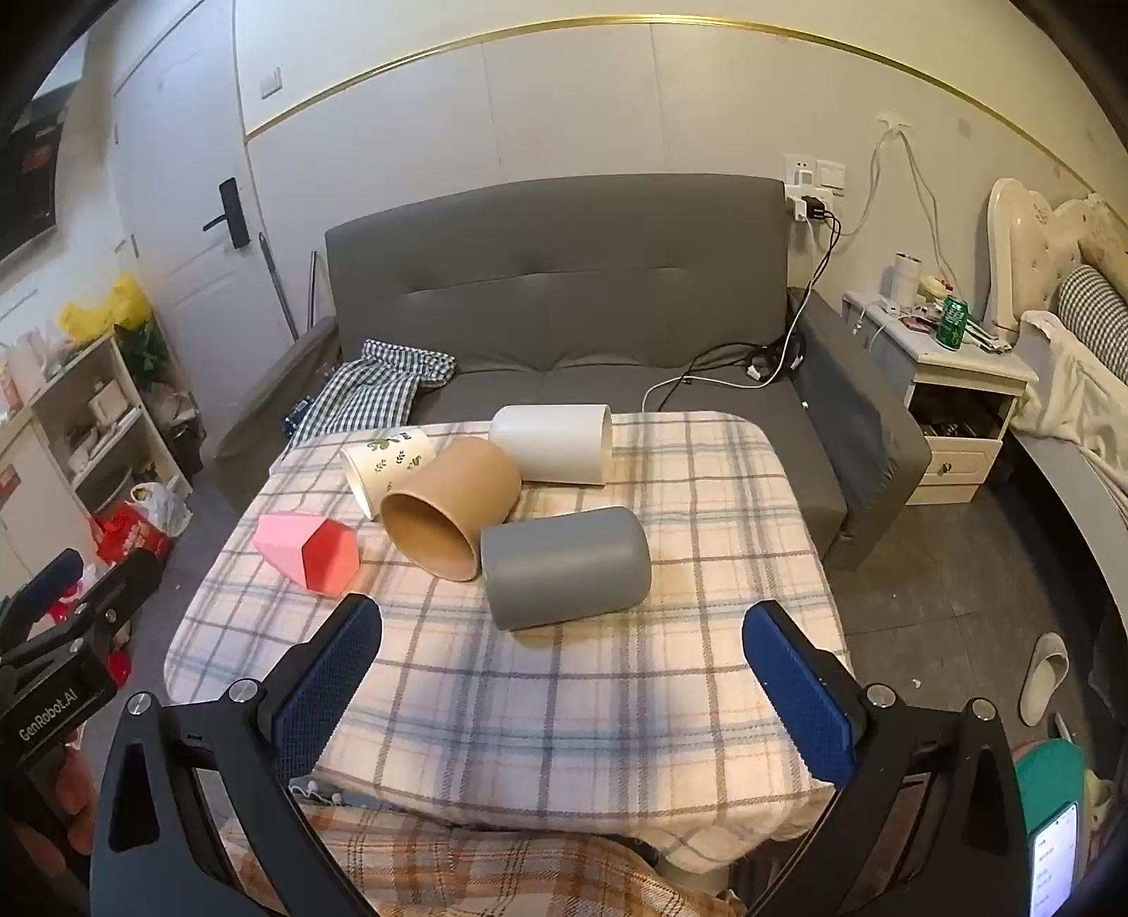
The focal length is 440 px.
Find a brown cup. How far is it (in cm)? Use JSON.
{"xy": [436, 542], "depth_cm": 35.1}
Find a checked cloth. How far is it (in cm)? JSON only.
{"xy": [636, 721], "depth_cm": 22.9}
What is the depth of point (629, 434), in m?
0.448
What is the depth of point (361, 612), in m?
0.096
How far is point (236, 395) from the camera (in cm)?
143.8
